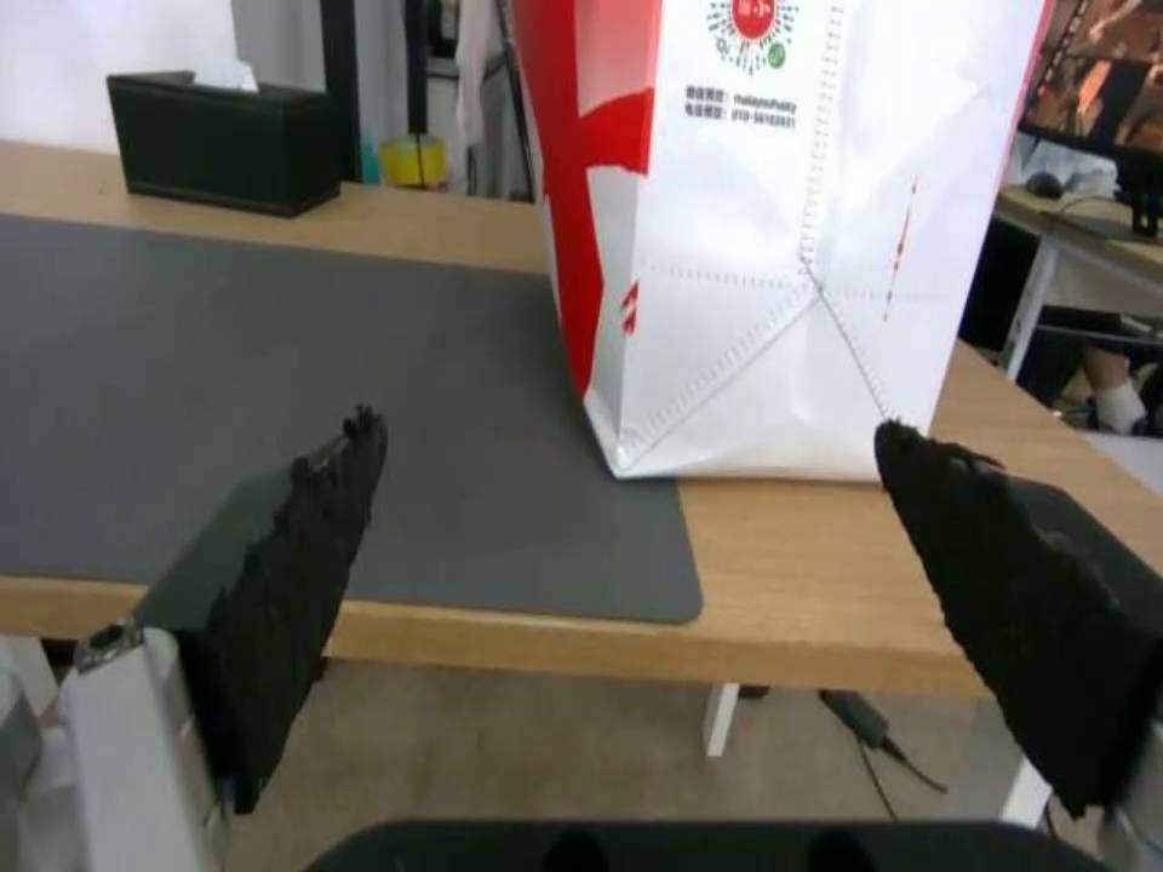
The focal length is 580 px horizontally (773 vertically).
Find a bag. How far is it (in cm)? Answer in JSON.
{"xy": [775, 242], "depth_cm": 28.9}
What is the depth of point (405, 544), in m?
0.266
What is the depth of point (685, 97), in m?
0.269
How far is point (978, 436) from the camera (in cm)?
42.6
